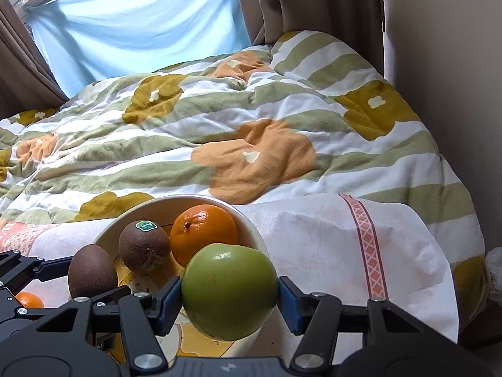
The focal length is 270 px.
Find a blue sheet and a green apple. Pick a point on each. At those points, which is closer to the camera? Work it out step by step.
Blue sheet: pixel (91, 36), depth ≈ 109.3 cm
Green apple: pixel (230, 283), depth ≈ 11.5 cm
Compare the depths: 11.5 < 109.3
Answer: green apple
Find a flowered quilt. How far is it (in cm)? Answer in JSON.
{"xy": [298, 116], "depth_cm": 60.3}
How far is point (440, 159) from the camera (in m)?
0.42
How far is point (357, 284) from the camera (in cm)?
21.0
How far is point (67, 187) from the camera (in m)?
0.74
